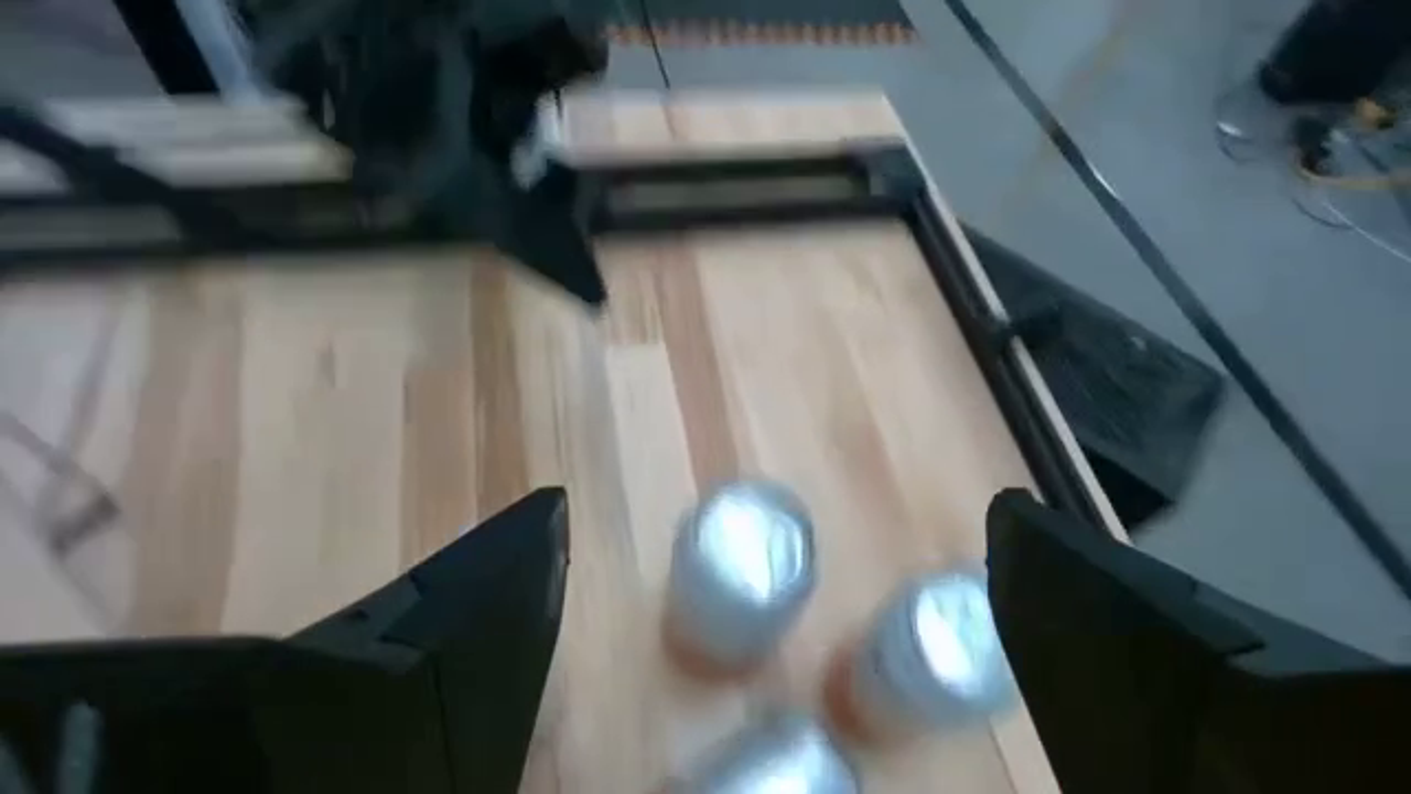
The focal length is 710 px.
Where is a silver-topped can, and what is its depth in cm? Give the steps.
Position in the image: (922, 680)
Edges: (892, 598), (931, 729)
Size in pixels = √((931 − 892)² + (729 − 598)²) = 137 px
Physical size ≈ 5.7 cm
Depth = focal length × physical size ÷ size in pixels = 710 × 5.7 ÷ 137 = 29.5 cm
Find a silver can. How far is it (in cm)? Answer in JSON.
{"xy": [741, 552], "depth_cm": 29.0}
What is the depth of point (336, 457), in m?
0.425
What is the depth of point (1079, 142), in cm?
235.6
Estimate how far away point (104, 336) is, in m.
0.449
